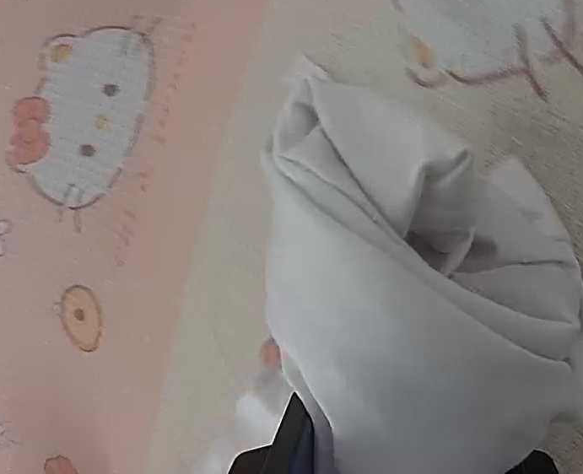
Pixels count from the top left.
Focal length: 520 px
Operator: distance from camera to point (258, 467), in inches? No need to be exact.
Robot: I'd say 3 in.
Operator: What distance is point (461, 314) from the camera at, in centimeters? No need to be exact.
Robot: Close to 8 cm.
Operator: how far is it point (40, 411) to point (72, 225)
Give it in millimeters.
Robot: My estimate is 218 mm.
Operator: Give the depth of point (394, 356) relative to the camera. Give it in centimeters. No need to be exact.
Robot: Point (394, 356) sits about 8 cm away.
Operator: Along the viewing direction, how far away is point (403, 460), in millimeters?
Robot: Its depth is about 85 mm.
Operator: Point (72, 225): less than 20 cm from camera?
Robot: no
